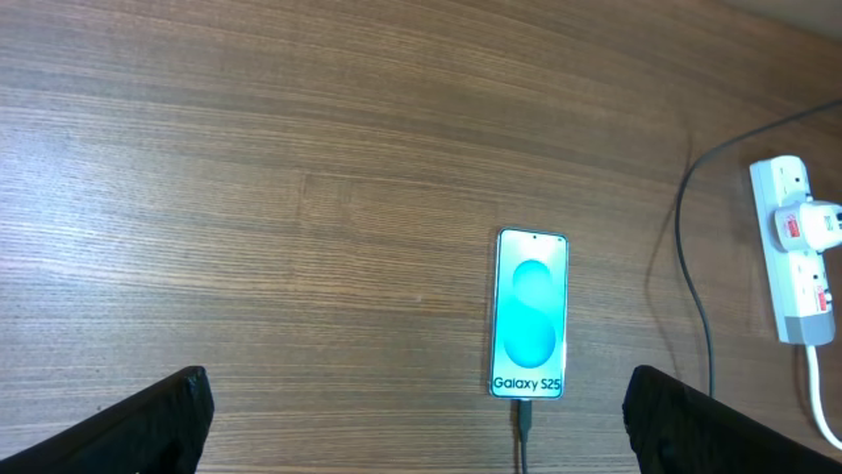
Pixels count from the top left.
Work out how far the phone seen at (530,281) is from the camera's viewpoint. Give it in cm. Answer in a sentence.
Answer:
From the viewpoint of this photo, the phone seen at (530,281) is 38.0 cm away.
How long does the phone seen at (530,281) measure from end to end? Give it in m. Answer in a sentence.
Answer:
The estimated length of the phone seen at (530,281) is 0.146 m.
